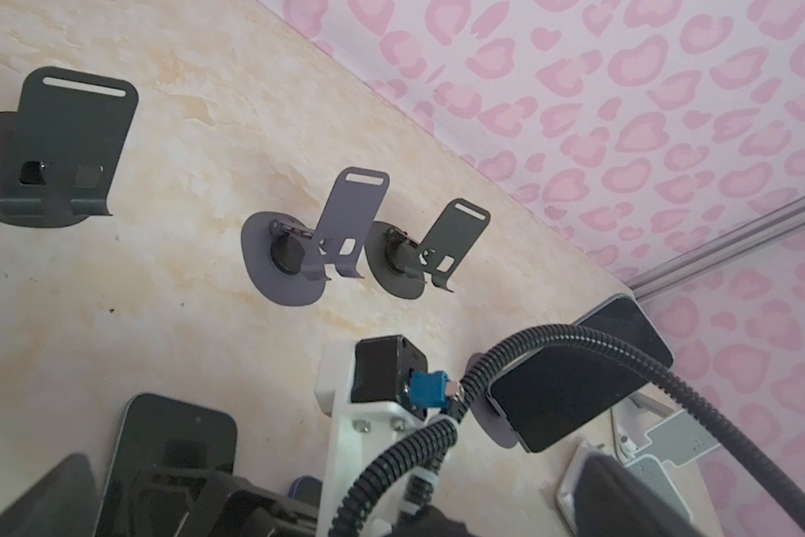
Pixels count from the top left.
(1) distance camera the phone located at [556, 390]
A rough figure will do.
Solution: Relative to the camera, the phone located at [556, 390] sits at a depth of 435 millimeters.
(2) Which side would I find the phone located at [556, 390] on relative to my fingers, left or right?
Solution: The lateral correction needed for the phone located at [556, 390] is to the right.
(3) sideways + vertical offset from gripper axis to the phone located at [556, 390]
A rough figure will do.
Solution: Aligning the claw with the phone located at [556, 390] in the end effector's frame takes 200 millimeters to the right and 247 millimeters down.
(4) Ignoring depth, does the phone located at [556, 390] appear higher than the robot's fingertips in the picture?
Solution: Yes.
